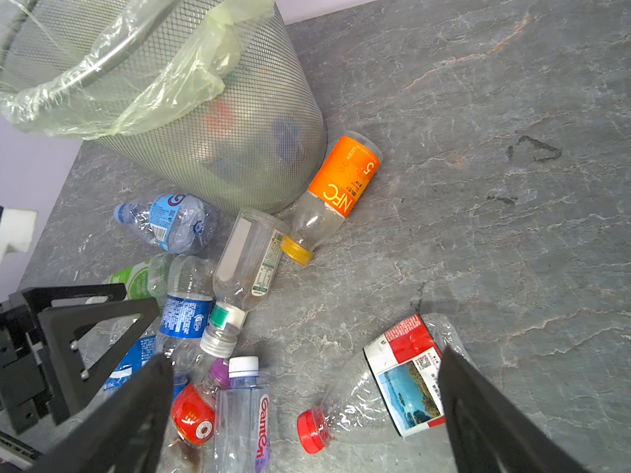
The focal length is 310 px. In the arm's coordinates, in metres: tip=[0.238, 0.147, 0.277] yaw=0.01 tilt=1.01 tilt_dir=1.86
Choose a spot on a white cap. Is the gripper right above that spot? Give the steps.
White cap: pixel (242, 364)
Going straight down, the gripper lands at: (402, 368)
Gap right in the image ≈ -0.166 m
Gap up in the image ≈ 0.005 m
Image right, in the arm's axes = (cos(yaw), sin(yaw)) = (cos(0.01), sin(0.01)) = (1.000, 0.010)
Image up, in the arm's axes = (-sin(yaw), cos(yaw)) = (-0.010, 1.000)
Move = gap right * image right + gap up * image up = -0.166 * (1.000, 0.010) + 0.005 * (-0.010, 1.000) = (-0.166, 0.003) m
New position = tip + move = (0.238, 0.147) + (-0.166, 0.003) = (0.072, 0.150) m
Length of the move = sqrt((-0.166)^2 + 0.003^2) = 0.166 m
Lined up (within 0.02 m)? 0.166 >= 0.02, so no
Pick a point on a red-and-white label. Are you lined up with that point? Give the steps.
Red-and-white label: pixel (404, 356)
Going straight down, the gripper lands at: (402, 368)
Gap right in the image ≈ 0.003 m
Gap up in the image ≈ 0.009 m
Image right, in the arm's axes = (cos(yaw), sin(yaw)) = (cos(0.01), sin(0.01)) = (1.000, 0.010)
Image up, in the arm's axes = (-sin(yaw), cos(yaw)) = (-0.010, 1.000)
Move = gap right * image right + gap up * image up = 0.003 * (1.000, 0.010) + 0.009 * (-0.010, 1.000) = (0.003, 0.009) m
New position = tip + move = (0.238, 0.147) + (0.003, 0.009) = (0.241, 0.156) m
Length of the move = sqrt(0.003^2 + 0.009^2) = 0.009 m
Lined up (within 0.02 m)? 0.009 < 0.02, so yes
